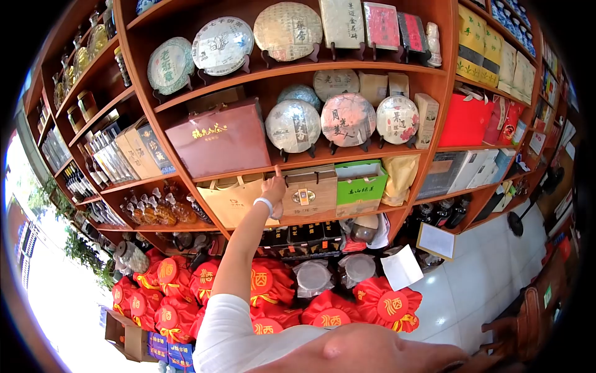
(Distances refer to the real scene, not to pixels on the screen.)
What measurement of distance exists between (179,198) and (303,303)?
3.319 feet

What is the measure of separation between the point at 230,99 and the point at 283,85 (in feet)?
0.839

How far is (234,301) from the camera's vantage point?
0.254m

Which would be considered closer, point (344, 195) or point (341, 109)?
point (341, 109)

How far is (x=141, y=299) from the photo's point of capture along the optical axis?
0.835 m

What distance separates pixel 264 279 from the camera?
1.016m

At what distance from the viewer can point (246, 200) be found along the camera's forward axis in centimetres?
73.4

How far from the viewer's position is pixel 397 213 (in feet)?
3.154

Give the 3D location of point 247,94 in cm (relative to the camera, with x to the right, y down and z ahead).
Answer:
(-17.3, -32.6, 60.8)

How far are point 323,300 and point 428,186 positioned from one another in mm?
814

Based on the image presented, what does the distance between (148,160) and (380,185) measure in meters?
0.949

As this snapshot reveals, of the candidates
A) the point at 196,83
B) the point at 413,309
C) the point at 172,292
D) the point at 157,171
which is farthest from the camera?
the point at 172,292

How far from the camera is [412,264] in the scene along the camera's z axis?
895 mm

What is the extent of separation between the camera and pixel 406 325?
0.727 meters

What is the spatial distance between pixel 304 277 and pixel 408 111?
100.3 cm

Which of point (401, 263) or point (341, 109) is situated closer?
point (341, 109)

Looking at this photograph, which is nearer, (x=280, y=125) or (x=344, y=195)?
(x=280, y=125)

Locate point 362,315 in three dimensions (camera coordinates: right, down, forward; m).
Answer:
(0.368, 0.724, 0.845)

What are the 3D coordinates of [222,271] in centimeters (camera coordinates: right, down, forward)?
(-13.8, 15.8, 30.9)

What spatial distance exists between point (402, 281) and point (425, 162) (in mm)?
706

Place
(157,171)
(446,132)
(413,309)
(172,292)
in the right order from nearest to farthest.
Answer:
(446,132)
(157,171)
(413,309)
(172,292)

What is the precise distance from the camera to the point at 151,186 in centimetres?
93.1

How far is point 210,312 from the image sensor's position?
0.227 metres
